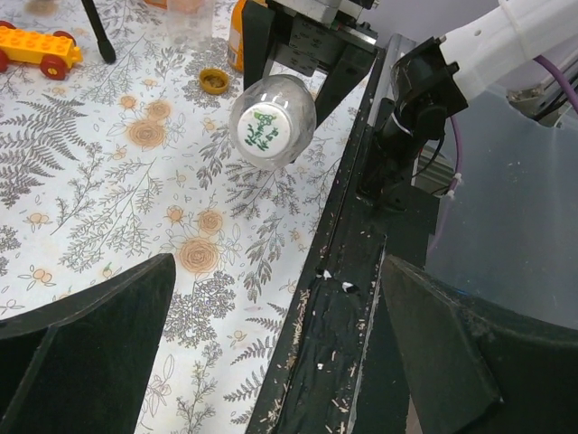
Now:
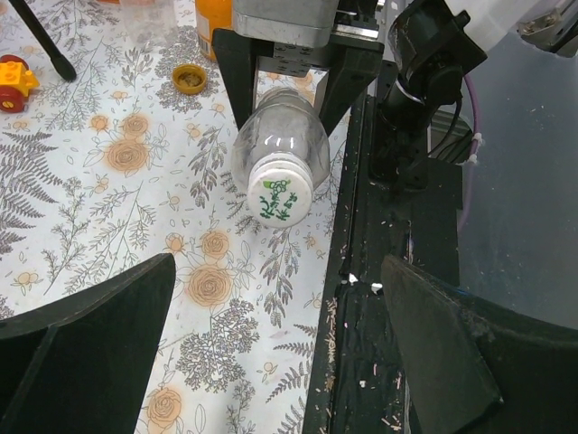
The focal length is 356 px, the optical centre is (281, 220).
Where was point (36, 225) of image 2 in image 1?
[55, 176]
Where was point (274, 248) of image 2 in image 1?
[261, 235]
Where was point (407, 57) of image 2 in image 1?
[404, 91]
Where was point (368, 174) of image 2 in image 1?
[356, 189]
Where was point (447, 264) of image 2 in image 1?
hidden
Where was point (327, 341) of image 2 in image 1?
[294, 325]
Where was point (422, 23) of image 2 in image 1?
[420, 66]
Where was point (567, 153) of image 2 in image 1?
[535, 205]
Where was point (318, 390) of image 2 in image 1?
[279, 366]
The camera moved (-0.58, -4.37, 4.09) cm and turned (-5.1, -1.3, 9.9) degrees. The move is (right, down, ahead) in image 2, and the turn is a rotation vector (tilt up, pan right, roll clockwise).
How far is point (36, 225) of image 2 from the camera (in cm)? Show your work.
Match in image 1: (55, 176)
Lens distortion: small
Corrected for the turn = (55, 176) rotated by (5.1, 1.3, -9.9) degrees = (57, 183)
Parallax in y = 183 - 225 = -42 px
Pixels from centre = 183 - 220 = -37 px
Depth = (focal length * move down - pixels from centre * move ahead) / parallax = (356 * (-4.37) - (-37) * 4.09) / (-42) = (-1555.72 - (-151.33)) / (-42) = -1404.39 / (-42) = 33.4 cm
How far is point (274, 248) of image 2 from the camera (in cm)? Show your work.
Match in image 1: (261, 235)
Lens distortion: small
Corrected for the turn = (261, 235) rotated by (5.1, 1.3, -9.9) degrees = (269, 206)
Parallax in y = 206 - 248 = -42 px
Pixels from centre = 206 - 220 = -14 px
Depth = (focal length * move down - pixels from centre * move ahead) / parallax = (356 * (-4.37) - (-14) * 4.09) / (-42) = (-1555.72 - (-57.26)) / (-42) = -1498.46 / (-42) = 35.7 cm
